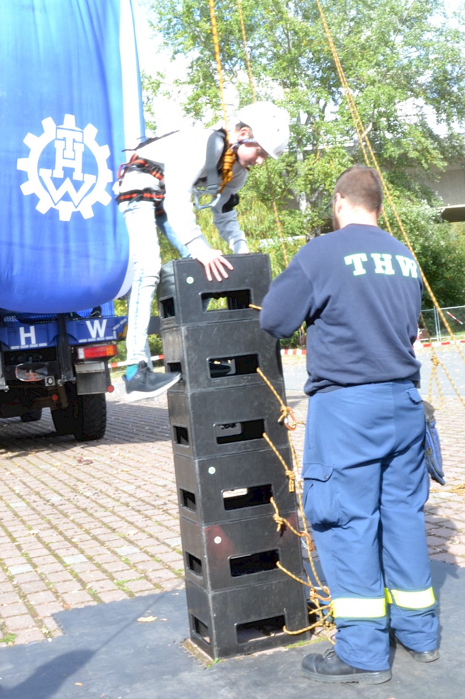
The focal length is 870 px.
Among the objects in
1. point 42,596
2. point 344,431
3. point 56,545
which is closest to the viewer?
point 344,431

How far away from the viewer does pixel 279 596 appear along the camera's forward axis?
402 centimetres

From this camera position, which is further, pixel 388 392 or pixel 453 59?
pixel 453 59

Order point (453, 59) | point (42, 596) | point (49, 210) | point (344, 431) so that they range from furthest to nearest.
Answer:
point (453, 59), point (49, 210), point (42, 596), point (344, 431)

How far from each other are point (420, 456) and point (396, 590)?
566 mm

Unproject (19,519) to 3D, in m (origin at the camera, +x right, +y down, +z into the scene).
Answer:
(-1.80, 1.43, 7.36)

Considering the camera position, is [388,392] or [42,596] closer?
[388,392]

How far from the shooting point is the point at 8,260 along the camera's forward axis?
30.7 feet

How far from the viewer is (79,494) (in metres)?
8.27

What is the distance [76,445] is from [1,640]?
25.5 feet

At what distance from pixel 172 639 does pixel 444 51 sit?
29.4 meters

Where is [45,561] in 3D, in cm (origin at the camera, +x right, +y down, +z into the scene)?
(-125, 142, 587)

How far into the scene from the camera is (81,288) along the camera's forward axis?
965 cm

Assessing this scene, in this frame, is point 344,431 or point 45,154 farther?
point 45,154

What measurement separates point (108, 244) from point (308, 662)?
674 centimetres

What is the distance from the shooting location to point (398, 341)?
3.53 m

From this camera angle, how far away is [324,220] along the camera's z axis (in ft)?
99.1

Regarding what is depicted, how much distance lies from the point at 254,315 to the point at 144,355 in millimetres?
796

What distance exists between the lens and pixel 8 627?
4572mm

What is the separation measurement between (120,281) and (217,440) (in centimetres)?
606

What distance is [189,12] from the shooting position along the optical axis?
32.2m

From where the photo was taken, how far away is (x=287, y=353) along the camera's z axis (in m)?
28.5

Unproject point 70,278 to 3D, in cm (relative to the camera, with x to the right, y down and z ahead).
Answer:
(-181, -79, 959)
